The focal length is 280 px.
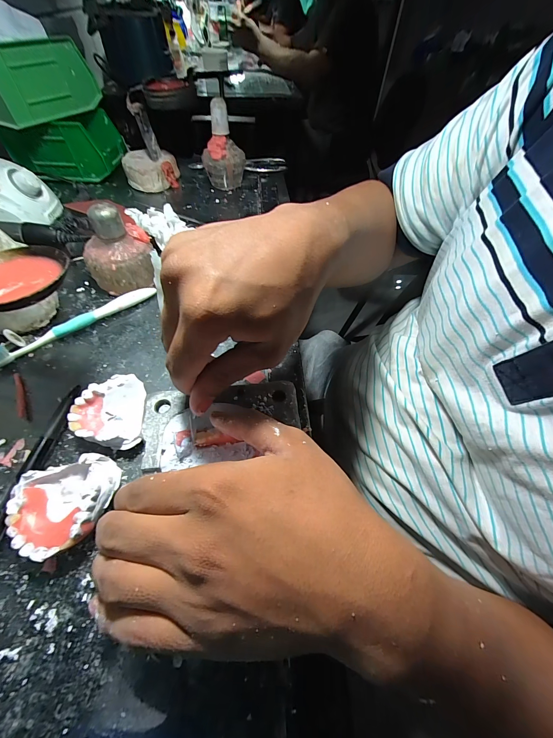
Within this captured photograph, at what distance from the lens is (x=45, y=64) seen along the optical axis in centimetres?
41.0

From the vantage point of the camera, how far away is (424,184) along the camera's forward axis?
0.27 metres

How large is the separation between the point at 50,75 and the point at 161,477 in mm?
626

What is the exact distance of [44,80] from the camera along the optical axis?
1.360 feet

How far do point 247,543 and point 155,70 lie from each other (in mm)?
1237

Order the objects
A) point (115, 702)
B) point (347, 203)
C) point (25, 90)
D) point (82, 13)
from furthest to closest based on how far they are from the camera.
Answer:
point (82, 13) > point (25, 90) > point (347, 203) > point (115, 702)

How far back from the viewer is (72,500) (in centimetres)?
20.2

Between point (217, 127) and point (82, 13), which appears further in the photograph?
point (82, 13)

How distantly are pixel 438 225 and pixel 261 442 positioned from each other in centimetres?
27.7

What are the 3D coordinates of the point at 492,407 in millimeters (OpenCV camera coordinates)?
(163, 29, 213)

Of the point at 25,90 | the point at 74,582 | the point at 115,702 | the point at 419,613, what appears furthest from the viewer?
the point at 25,90

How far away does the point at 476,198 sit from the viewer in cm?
24.7

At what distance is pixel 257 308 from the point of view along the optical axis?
149mm

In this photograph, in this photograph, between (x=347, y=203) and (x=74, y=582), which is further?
(x=347, y=203)

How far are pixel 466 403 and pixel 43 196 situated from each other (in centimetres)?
58.1

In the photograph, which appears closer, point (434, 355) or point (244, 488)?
point (244, 488)

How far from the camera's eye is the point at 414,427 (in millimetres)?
268

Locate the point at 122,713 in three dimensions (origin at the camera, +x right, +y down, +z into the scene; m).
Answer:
(-0.082, 0.183, 0.150)

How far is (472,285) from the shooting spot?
21.8 cm

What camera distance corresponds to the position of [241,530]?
0.411 ft

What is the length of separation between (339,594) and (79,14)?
4.271 feet

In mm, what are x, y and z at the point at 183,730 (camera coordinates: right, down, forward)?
(-49, 190, 148)

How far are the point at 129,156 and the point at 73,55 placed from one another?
0.447 ft
